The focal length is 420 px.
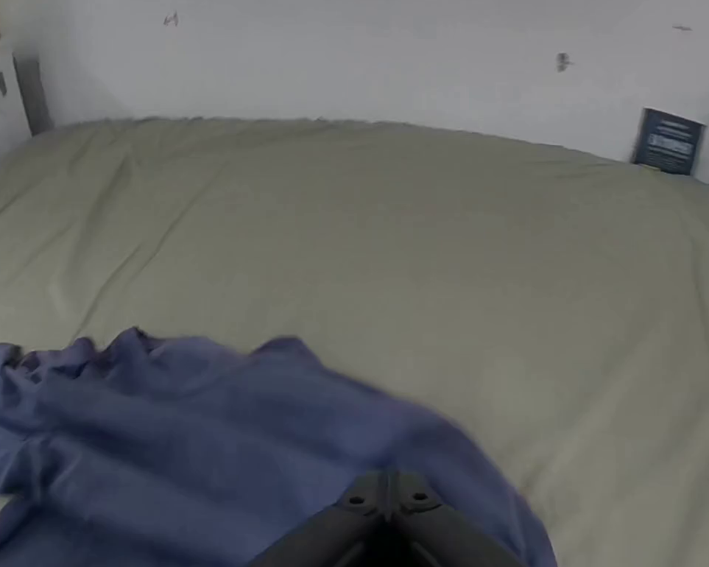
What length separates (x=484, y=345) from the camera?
346mm

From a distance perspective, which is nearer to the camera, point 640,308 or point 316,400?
point 316,400

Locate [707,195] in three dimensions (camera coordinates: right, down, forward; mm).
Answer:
(711, -189, 634)

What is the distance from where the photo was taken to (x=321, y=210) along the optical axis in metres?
0.537

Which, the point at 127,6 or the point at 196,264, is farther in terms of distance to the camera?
the point at 127,6

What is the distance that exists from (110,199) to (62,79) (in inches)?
37.64

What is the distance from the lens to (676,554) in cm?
18.5

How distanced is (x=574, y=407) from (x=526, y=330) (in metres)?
0.090

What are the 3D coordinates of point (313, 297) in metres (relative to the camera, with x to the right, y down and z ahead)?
(-0.040, 0.014, 0.400)

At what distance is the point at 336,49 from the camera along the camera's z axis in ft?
2.909

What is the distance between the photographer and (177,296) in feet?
1.319

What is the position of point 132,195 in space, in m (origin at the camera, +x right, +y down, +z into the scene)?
(-0.351, -0.139, 0.594)

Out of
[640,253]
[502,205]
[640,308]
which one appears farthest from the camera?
[502,205]

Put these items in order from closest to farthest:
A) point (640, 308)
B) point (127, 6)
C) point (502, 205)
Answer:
point (640, 308)
point (502, 205)
point (127, 6)

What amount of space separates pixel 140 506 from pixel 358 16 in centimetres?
97.1

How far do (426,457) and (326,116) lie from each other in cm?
92.4

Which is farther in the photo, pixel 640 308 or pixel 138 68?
pixel 138 68

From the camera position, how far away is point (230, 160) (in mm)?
693

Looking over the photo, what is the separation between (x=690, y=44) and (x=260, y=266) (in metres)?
1.024

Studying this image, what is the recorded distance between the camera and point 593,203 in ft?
1.860

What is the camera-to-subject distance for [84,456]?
0.783 ft

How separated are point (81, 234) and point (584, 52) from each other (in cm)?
101.9

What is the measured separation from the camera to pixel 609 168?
2.338 feet
